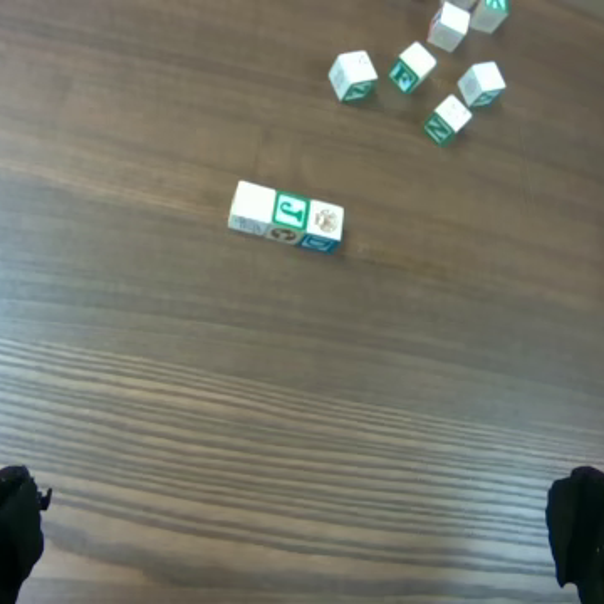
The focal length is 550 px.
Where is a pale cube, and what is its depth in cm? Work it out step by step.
Position in the image: (354, 76)
Edge pixels: (343, 53), (362, 98)
Size in pixels = √((362 - 343)² + (98 - 53)²) = 49 px
Actual size ≈ 4.3 cm
Depth = focal length · actual size / size in pixels = 550 · 4.3 / 49 = 48.3 cm
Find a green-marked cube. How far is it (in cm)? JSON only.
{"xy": [413, 66], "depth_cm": 52.2}
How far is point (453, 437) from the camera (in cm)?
46.1
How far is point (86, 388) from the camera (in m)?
0.390
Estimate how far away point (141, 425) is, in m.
0.394
